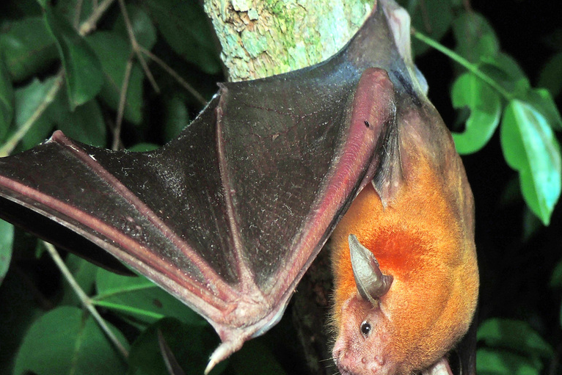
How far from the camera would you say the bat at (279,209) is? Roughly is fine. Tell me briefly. From the lens, the bat at (279,209) is about 27 centimetres away.
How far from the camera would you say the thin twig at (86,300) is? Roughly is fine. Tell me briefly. From the lens, the thin twig at (86,300) is about 31 centimetres away.
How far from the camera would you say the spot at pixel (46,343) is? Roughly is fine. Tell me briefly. From the lens, the spot at pixel (46,343) is about 30 centimetres away.
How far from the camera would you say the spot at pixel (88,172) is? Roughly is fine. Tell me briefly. From the lens, the spot at pixel (88,172) is about 27 centimetres away.
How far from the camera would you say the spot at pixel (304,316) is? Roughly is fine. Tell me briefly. From the lens, the spot at pixel (304,316) is about 31 centimetres away.
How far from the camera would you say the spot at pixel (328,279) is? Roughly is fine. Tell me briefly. From the lens, the spot at pixel (328,279) is about 31 centimetres away.
